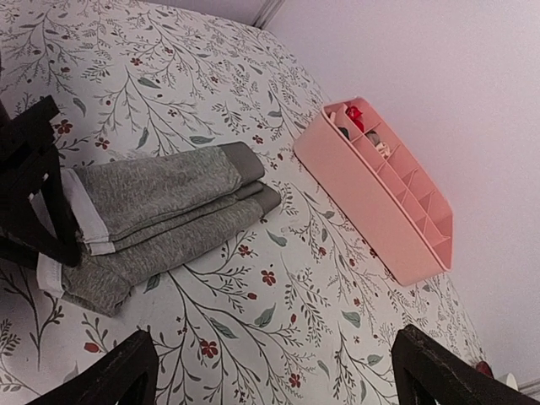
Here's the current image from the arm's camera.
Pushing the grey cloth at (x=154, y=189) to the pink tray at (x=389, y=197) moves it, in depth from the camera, farther
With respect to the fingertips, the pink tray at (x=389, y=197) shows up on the right side of the frame.
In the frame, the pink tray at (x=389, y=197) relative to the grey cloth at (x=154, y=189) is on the right.
